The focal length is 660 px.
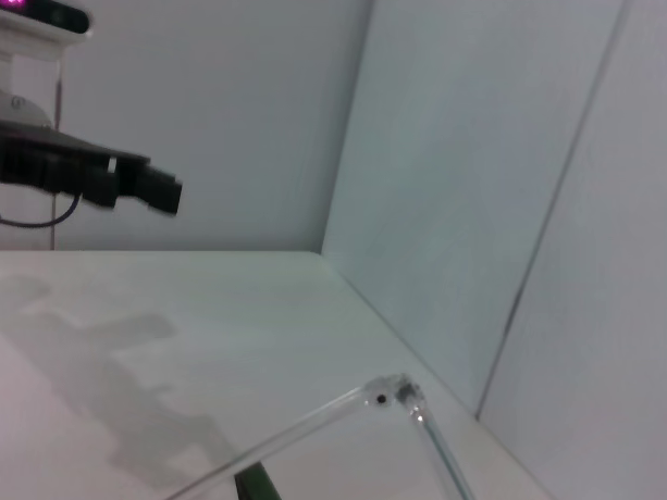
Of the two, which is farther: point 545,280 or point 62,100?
point 62,100

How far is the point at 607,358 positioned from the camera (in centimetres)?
52.5

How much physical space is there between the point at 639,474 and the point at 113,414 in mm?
422

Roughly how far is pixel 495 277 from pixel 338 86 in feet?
1.298

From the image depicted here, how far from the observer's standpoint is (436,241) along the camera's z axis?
0.719m

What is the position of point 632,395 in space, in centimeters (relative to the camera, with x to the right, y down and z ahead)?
(22.8, 11.1, 50.6)

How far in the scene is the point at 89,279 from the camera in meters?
0.759

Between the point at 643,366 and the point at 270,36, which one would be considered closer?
the point at 643,366

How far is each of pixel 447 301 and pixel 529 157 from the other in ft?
0.600

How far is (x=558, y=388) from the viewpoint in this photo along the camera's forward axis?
1.871 feet

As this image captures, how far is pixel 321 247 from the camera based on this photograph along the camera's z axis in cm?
101.4

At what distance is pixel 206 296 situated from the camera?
0.783 m

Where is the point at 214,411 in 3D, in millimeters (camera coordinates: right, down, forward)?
(-106, 145, 591)

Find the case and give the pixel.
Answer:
(259,492)

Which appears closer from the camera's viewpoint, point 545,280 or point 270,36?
point 545,280

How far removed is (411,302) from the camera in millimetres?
761

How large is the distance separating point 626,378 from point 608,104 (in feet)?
0.706

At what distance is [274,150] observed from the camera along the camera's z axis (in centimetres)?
90.6
